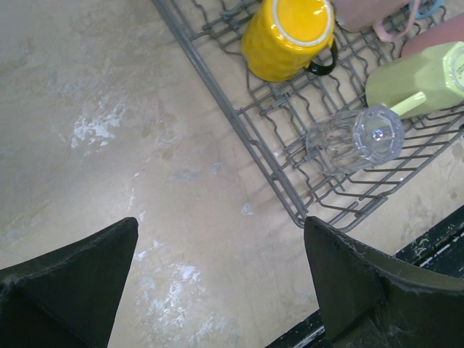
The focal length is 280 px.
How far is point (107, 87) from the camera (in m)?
0.34
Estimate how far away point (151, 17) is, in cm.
35.0
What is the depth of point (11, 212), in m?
0.31
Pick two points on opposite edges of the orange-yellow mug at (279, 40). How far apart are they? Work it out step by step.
Actual size ≈ 11.0 cm
Opposite edges: (242, 40), (334, 40)
Apparent size = 334 − 242 = 92 px
